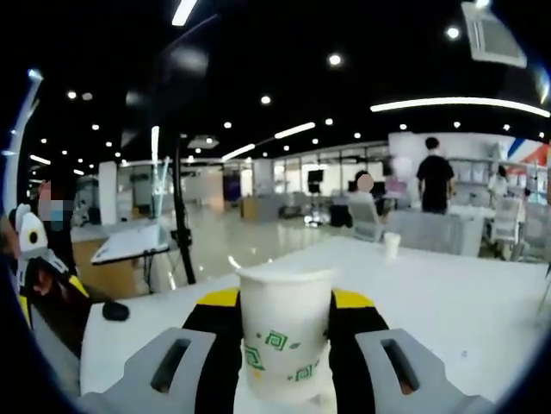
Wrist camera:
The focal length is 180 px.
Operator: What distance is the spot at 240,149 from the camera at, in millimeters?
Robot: 6223 mm.
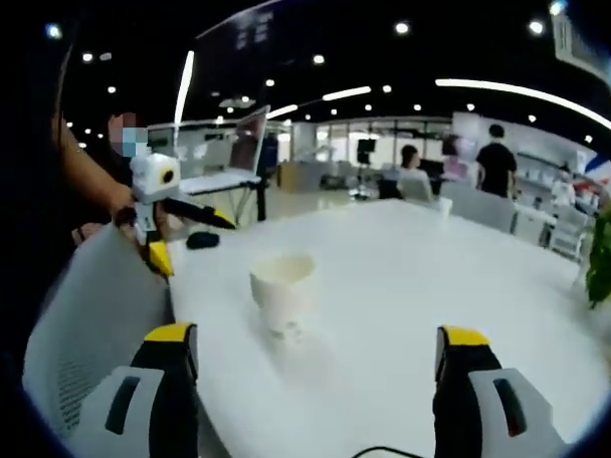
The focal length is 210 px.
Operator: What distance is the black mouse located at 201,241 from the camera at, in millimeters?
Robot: 520 mm.
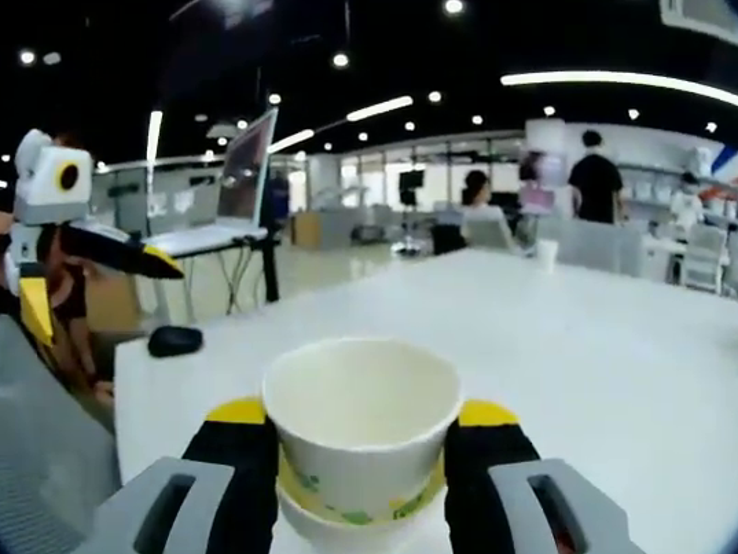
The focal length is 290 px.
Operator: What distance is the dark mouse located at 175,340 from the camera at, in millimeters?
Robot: 363 mm.
